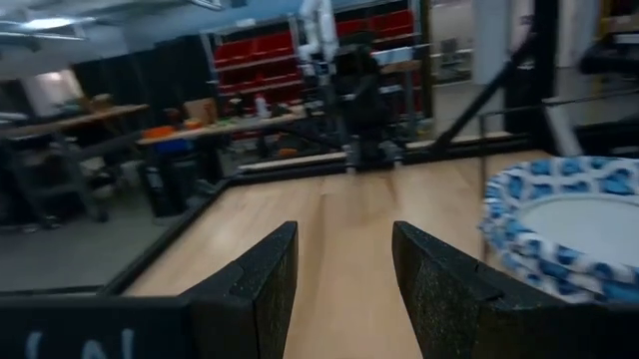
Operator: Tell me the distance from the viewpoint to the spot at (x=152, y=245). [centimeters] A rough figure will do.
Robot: 54 cm
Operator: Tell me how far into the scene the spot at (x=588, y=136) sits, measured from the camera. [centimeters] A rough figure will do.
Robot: 68 cm
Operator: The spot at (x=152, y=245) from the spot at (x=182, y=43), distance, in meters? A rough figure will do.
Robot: 4.63 m
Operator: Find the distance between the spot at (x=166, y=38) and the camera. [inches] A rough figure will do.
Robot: 181 in
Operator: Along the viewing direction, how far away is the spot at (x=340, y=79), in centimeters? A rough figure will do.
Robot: 57 cm
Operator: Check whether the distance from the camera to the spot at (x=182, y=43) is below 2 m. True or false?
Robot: false
